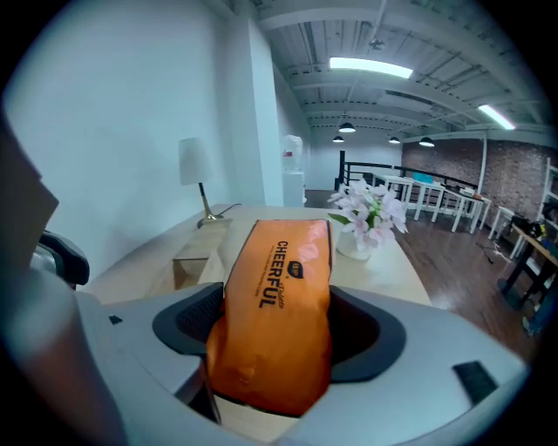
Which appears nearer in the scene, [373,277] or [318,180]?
[373,277]

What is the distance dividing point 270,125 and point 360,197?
1.21 metres

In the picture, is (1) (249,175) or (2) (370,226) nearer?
(2) (370,226)

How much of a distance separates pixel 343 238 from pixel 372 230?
0.10 m

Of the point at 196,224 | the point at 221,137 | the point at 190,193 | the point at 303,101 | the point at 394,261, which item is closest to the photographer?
the point at 394,261

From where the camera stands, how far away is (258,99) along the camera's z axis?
0.82m

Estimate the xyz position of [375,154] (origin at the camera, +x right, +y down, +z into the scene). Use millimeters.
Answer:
(3692, -2549, 4008)

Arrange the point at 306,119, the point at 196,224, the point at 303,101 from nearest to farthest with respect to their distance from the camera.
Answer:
1. the point at 196,224
2. the point at 303,101
3. the point at 306,119

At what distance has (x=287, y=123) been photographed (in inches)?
97.68

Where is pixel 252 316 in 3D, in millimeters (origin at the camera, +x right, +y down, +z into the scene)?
(-17, 63, 75)

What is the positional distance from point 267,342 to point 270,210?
0.65 metres

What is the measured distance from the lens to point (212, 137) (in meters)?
0.78

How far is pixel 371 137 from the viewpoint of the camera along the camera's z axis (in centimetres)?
382.9

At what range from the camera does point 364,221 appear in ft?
0.82

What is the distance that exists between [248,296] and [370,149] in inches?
235.04

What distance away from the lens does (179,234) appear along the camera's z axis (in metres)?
0.52

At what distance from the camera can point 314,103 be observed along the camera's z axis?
10.755 feet

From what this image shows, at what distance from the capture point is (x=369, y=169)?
318.9cm

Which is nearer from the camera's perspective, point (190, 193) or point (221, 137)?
point (190, 193)

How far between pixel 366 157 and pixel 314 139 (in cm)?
214.7

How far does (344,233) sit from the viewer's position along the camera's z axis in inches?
12.88

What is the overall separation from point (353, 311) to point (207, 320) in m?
0.10

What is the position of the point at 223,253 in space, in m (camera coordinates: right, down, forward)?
(-0.167, 0.099, 0.382)
